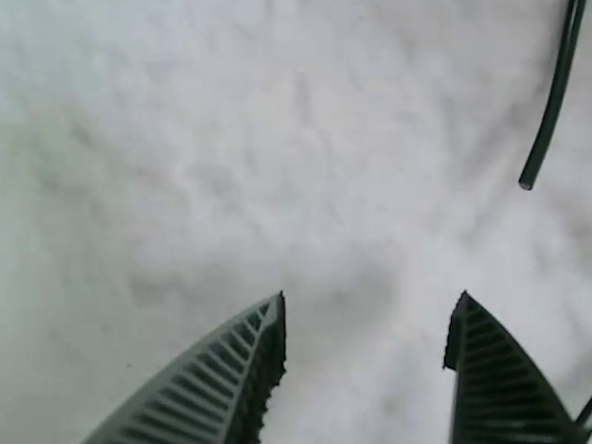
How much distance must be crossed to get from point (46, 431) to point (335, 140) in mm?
144

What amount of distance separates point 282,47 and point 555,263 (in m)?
0.100

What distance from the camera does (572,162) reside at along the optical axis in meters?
0.133

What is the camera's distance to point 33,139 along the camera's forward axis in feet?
0.581

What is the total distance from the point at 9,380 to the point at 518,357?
0.173 meters

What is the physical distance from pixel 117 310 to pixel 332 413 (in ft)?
0.259

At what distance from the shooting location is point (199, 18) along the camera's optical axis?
0.159 meters

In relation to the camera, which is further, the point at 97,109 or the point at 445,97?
the point at 97,109

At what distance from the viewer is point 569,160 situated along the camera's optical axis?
133 mm

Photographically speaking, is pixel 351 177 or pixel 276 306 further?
pixel 351 177

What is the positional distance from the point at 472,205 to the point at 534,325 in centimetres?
3.7

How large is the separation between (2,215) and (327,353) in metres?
0.124

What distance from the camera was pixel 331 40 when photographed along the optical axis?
148 mm

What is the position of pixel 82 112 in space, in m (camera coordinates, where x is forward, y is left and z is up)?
(0.171, 0.071, 0.037)

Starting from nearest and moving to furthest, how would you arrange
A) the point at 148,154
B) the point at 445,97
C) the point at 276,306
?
the point at 276,306 → the point at 445,97 → the point at 148,154

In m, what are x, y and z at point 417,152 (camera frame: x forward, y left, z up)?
(0.143, -0.035, 0.020)

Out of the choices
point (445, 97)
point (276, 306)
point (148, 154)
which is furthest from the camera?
point (148, 154)

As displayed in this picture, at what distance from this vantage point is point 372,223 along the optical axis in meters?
0.148

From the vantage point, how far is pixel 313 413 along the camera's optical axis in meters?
0.156

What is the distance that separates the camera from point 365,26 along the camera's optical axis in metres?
0.145

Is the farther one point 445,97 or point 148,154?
point 148,154

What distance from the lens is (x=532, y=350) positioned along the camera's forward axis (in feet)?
0.453

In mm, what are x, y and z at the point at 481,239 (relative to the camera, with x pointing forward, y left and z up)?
(140, -52, -5)
